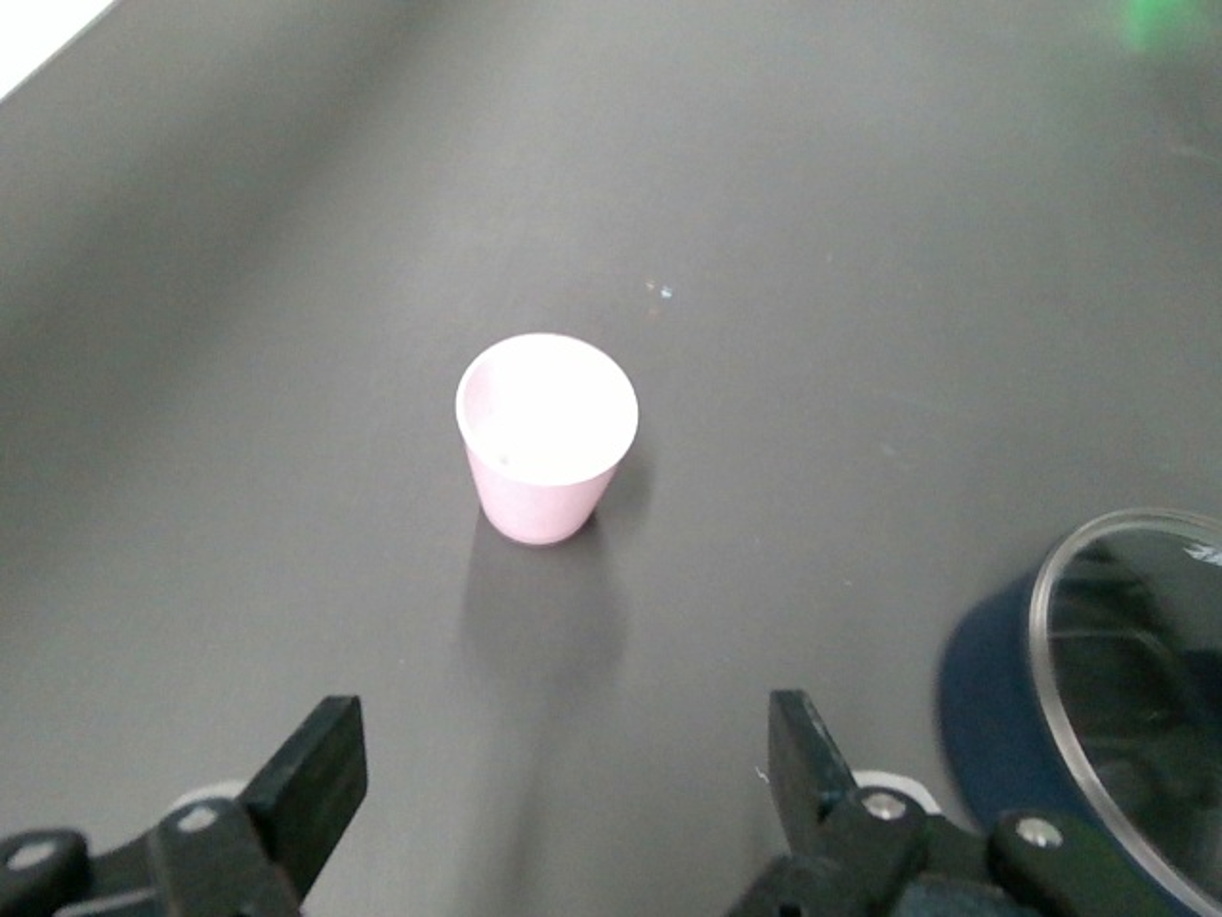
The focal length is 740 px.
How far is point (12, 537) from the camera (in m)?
0.33
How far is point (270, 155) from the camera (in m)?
0.48
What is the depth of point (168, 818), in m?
0.11
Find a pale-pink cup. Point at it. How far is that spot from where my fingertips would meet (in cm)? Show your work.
Where the fingertips would meet: pixel (570, 746), depth ≈ 16.4 cm
Pale-pink cup: pixel (545, 405), depth ≈ 35.2 cm
Forward = object depth − fingertip depth = 35.2 − 16.4 = 18.8 cm
Right of the fingertips ≈ -2.4 cm
Down from the fingertips ≈ -9.1 cm
Distance = √(forward² + right² + down²) = √(18.8² + (-2.4)² + (-9.1)²) = 21.0 cm
